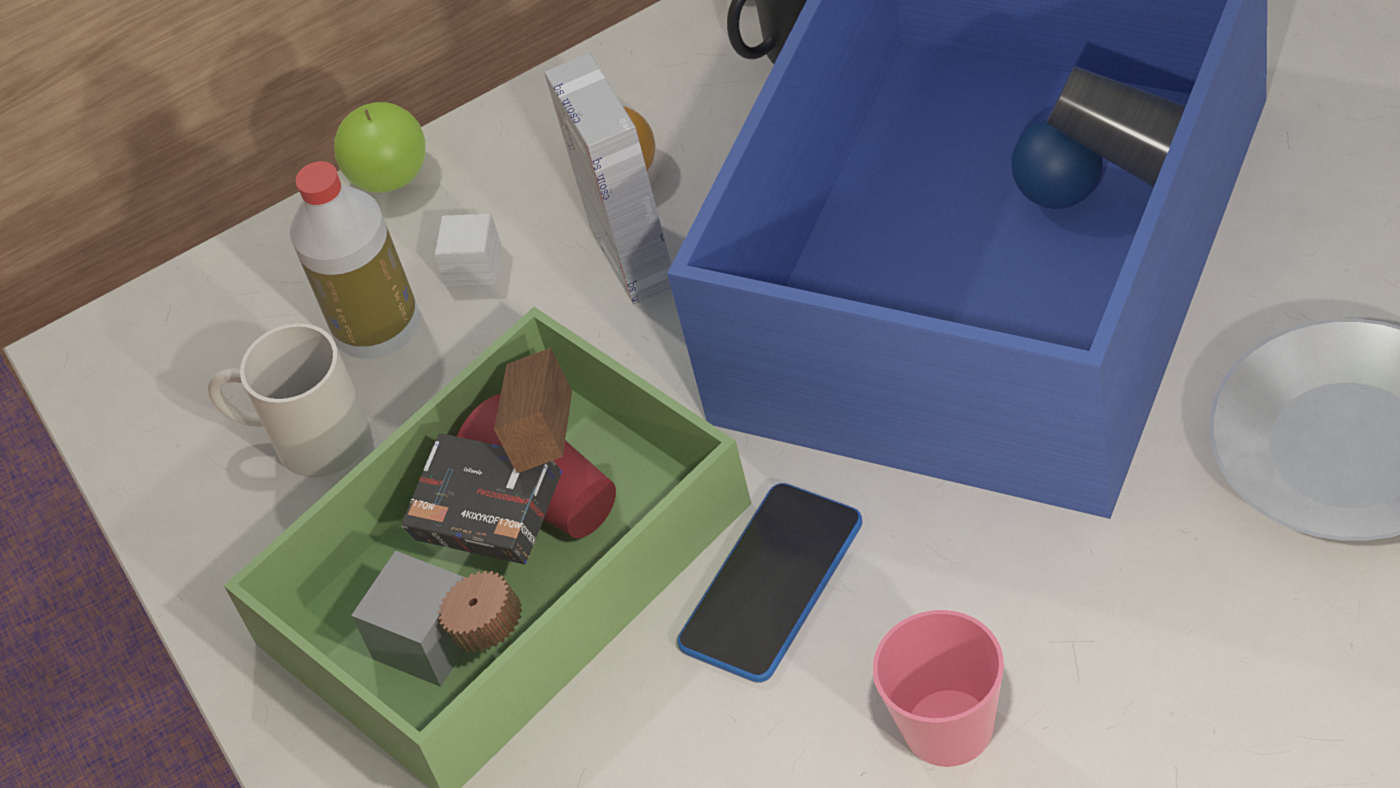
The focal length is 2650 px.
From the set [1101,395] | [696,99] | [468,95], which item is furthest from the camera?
[468,95]

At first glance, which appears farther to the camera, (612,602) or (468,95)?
(468,95)

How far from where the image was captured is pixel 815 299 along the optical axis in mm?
1740

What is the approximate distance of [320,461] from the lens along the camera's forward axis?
6.302 feet

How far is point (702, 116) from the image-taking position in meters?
2.093

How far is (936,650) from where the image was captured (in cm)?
171.0

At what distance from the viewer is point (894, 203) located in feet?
6.567

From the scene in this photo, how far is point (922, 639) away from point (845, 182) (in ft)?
1.490

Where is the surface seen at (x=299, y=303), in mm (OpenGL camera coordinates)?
(-309, 70, -2042)

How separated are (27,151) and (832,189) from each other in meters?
0.706

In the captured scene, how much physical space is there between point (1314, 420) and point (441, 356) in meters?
0.639

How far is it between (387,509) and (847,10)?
501 mm

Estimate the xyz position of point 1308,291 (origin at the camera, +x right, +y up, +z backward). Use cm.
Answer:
(43.4, 7.3, -189.2)

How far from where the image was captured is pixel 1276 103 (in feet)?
6.578

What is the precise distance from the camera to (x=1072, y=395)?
1705 mm

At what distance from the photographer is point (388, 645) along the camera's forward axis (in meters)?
1.791
